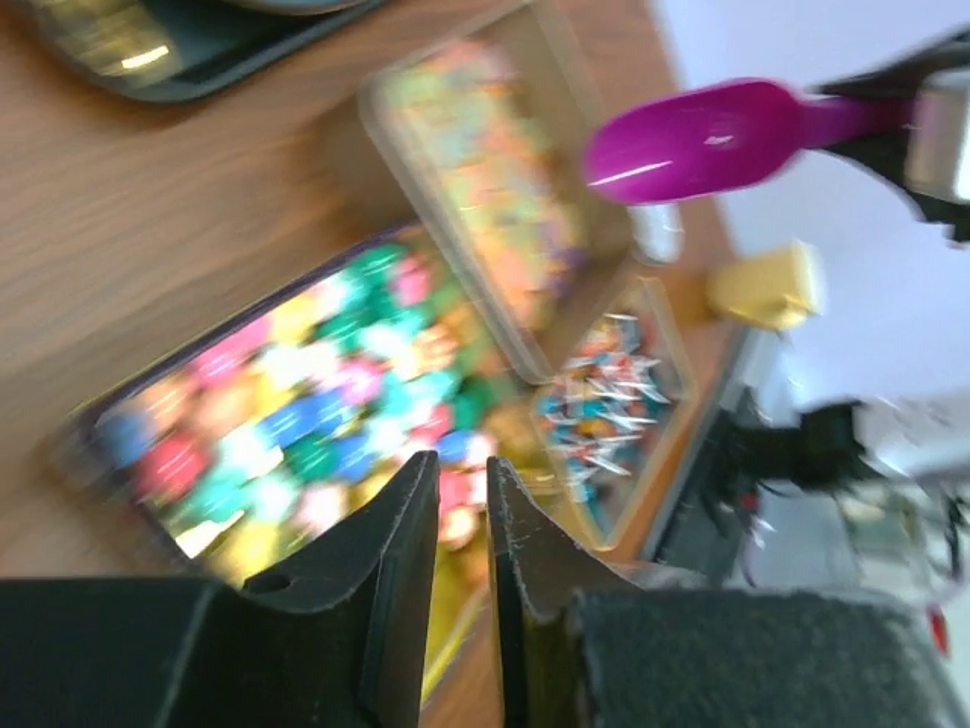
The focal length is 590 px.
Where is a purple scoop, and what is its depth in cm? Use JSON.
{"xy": [722, 137], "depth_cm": 30.0}
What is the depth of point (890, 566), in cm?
100.9
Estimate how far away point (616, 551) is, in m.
0.47
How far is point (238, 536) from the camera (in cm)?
23.0
